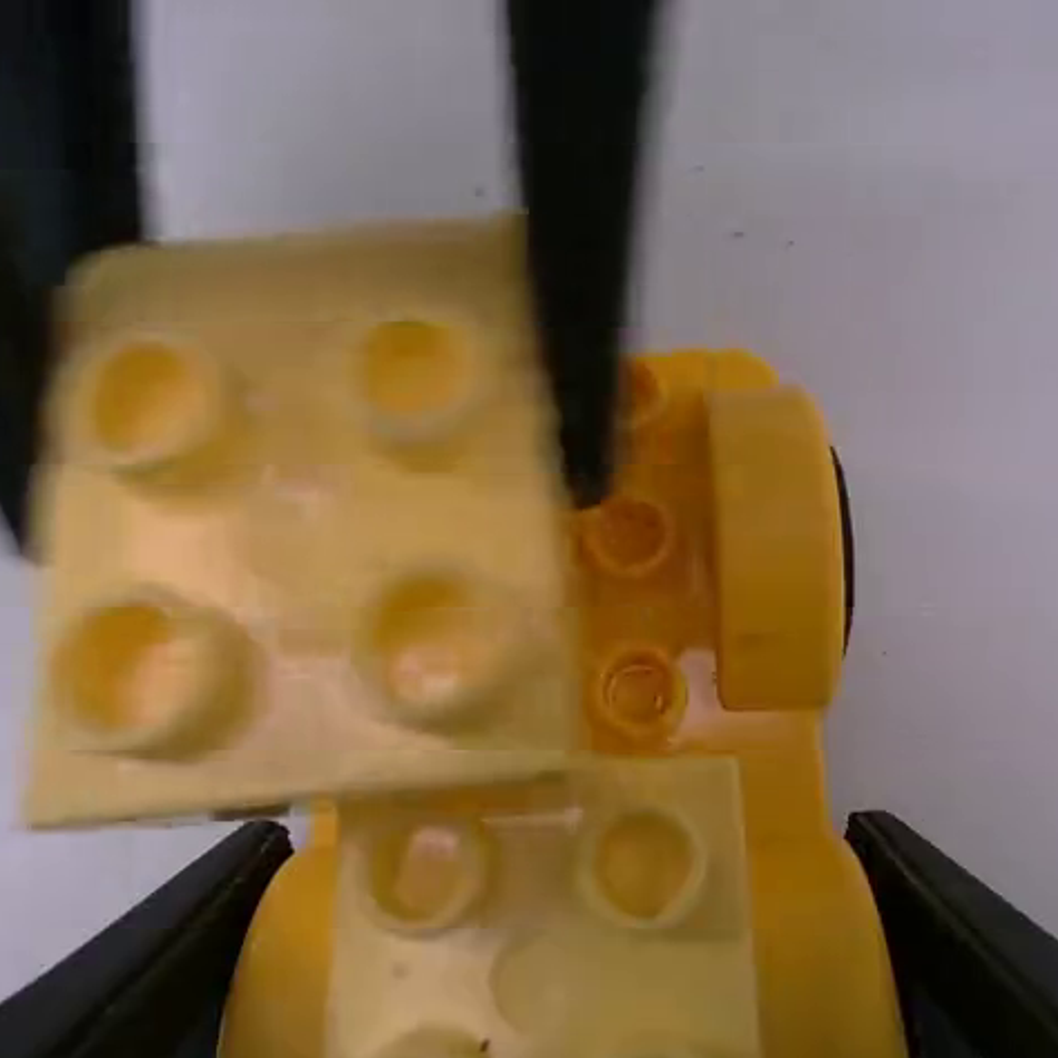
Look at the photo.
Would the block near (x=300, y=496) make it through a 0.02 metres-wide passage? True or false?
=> False
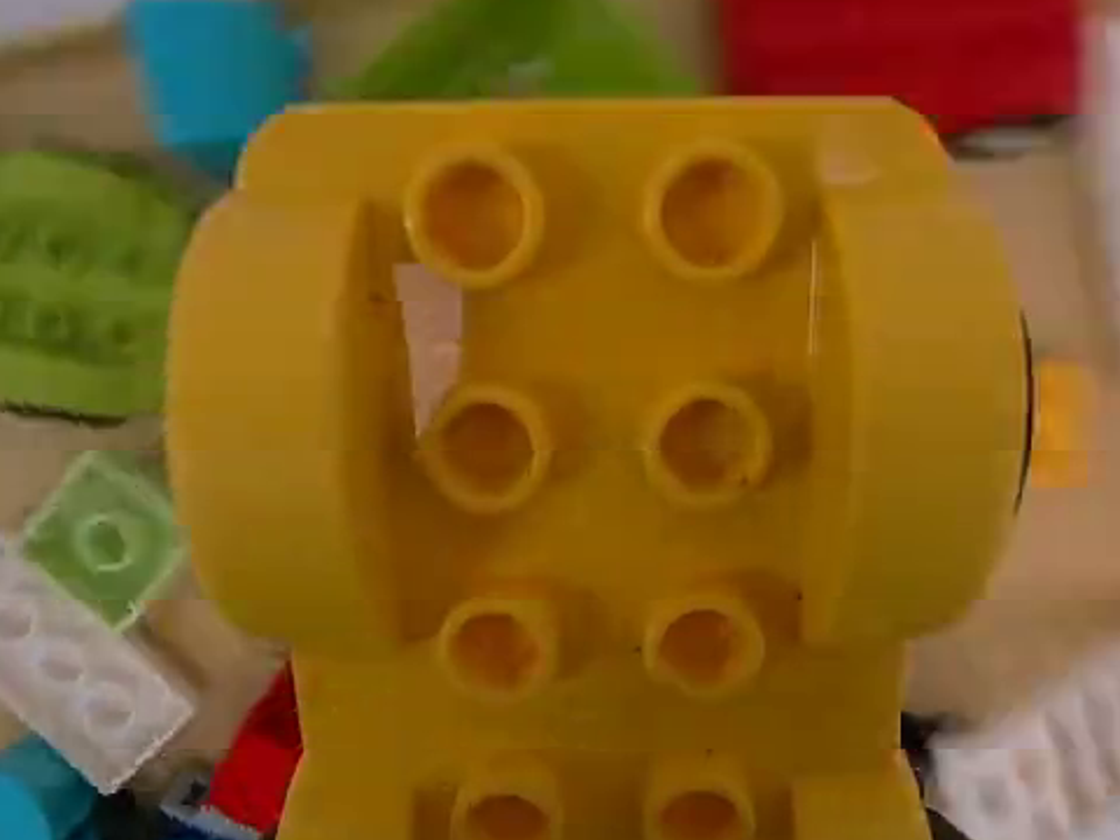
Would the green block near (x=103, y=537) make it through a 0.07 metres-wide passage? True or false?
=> True
